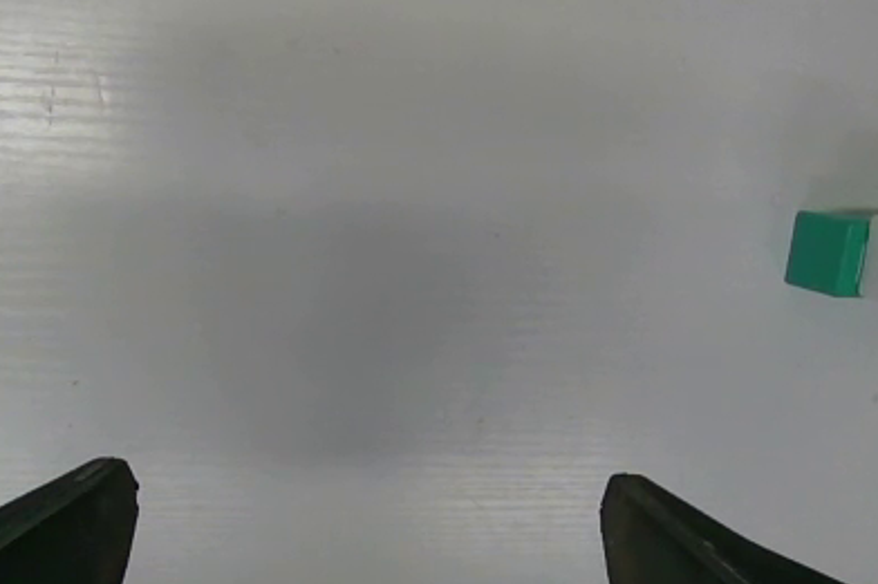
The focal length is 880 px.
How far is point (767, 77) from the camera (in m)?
0.329
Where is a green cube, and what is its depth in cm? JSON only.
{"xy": [829, 240], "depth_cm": 33.5}
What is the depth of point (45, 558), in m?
0.114
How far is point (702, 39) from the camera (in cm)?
31.8
